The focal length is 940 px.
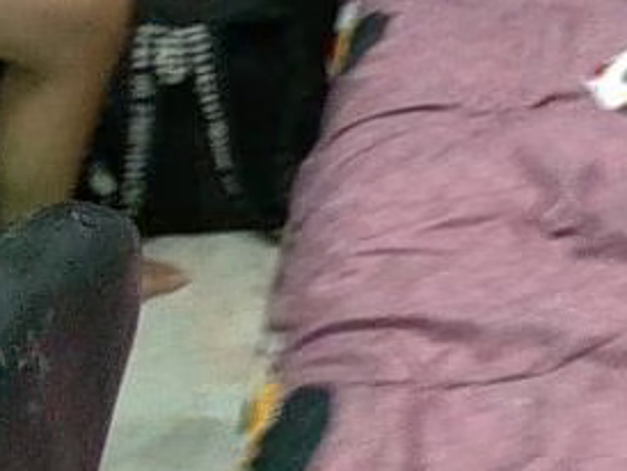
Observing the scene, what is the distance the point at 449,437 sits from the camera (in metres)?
0.490

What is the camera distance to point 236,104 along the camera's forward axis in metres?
1.176

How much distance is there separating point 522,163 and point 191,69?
589 mm

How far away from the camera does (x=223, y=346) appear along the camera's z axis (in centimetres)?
113.4

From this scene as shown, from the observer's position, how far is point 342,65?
0.874 m

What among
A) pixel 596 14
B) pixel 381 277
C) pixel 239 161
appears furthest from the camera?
pixel 239 161

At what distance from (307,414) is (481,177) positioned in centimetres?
22.7

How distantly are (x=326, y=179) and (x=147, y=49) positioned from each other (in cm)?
50.4

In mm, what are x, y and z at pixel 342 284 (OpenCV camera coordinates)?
(19, 32, 605)

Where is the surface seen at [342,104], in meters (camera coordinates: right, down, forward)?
(0.026, -0.114, 0.808)

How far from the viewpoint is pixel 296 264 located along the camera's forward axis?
2.190 feet

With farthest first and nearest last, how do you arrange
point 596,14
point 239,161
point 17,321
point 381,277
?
point 239,161
point 596,14
point 381,277
point 17,321

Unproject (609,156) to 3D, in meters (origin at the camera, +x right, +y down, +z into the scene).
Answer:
(0.212, -0.056, 0.652)

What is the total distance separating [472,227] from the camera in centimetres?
62.6

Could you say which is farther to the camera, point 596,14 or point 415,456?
point 596,14

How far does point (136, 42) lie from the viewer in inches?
45.14

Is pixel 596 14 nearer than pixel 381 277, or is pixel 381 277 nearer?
pixel 381 277

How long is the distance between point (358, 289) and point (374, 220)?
0.237 ft

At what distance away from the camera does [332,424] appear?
0.517 metres

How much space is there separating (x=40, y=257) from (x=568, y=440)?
434 millimetres

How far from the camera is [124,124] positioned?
118.4 cm

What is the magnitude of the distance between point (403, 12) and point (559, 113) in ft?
0.735

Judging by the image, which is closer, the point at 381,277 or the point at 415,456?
the point at 415,456
